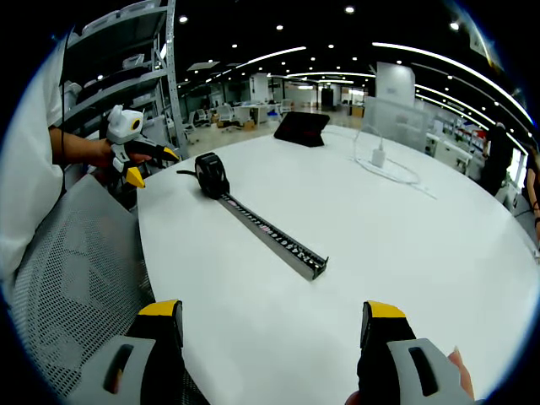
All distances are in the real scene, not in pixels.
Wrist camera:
dist the point at (237, 71) to the point at (228, 353) = 6888 millimetres
the point at (396, 172) distance from lens = 408 millimetres
z offset the point at (388, 131) from the point at (228, 353) = 763 millimetres
which nearer the point at (141, 116) or the point at (208, 332) = the point at (208, 332)
camera-to-point at (237, 71) distance = 4640 millimetres
